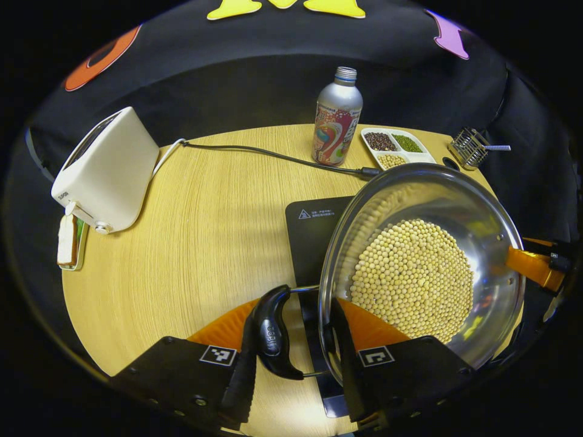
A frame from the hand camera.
What's the range from the camera to the pot at [424, 267]? Use millimeters. 162 millimeters
The spot at [192, 95] — depth? Use millimeters. 313 millimeters
Report the point-to-point distance between the spot at [410, 250] and the pot at [424, 267]. Use millimeters. 26 millimeters
Which is farther out, the spot at [311, 149] or the spot at [372, 325]? the spot at [311, 149]
Hey, which is nearer the camera, the spot at [410, 250] or the spot at [427, 168]? the spot at [427, 168]
What distance separates the spot at [179, 250] from the camera? Use millimeters. 244 millimeters
depth from camera for the spot at [331, 314]
Use millimeters. 109 millimeters
